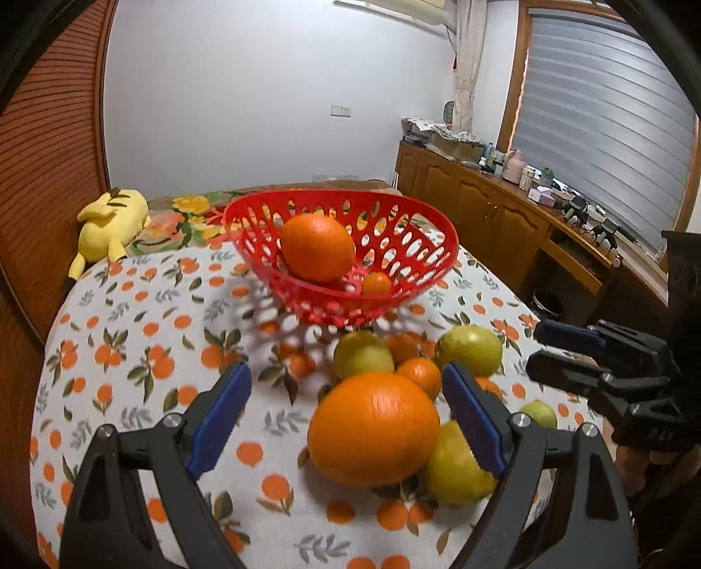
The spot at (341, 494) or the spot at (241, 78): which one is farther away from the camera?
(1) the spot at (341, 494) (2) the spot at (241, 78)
2
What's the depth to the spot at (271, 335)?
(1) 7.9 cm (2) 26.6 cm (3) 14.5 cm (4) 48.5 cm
2
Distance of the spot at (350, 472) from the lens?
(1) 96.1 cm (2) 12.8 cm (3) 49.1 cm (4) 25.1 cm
2
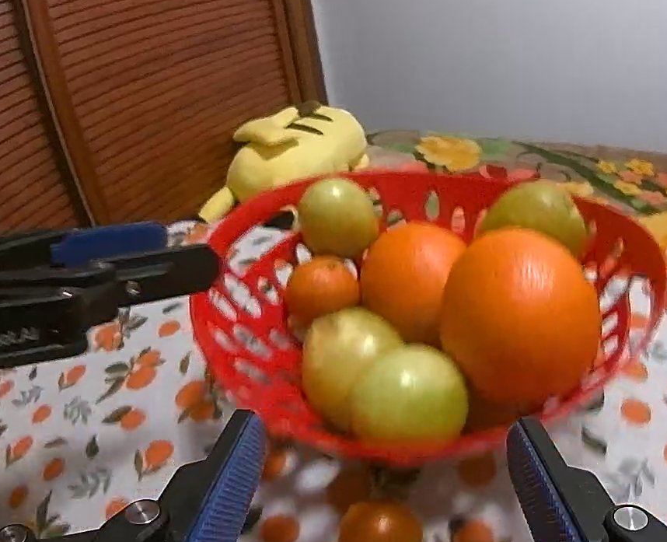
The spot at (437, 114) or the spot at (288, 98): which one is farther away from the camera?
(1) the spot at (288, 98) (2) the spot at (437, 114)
2
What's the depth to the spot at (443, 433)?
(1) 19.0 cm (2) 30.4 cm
1
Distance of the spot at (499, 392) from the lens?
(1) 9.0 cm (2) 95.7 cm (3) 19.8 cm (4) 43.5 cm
3
